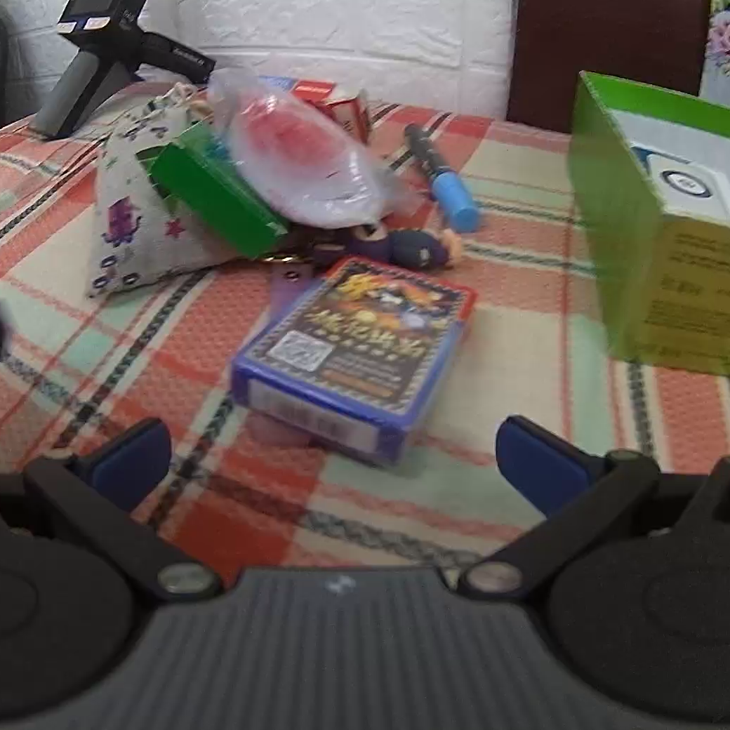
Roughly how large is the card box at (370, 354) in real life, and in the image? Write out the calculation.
Real size: about 6.0 cm
Opposite edges: (280, 313), (439, 386)
Apparent size = sqrt((439 - 280)^2 + (386 - 313)^2) = 175 px
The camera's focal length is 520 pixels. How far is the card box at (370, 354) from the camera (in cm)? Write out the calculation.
Depth = focal length * real size / apparent size = 520 * 6.0 / 175 = 17.8 cm
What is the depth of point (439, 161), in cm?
30.8
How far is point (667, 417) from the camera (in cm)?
16.5
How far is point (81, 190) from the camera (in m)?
0.306
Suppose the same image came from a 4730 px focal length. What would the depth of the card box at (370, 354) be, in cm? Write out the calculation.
Depth = focal length * real size / apparent size = 4730 * 6.0 / 175 = 162.2 cm
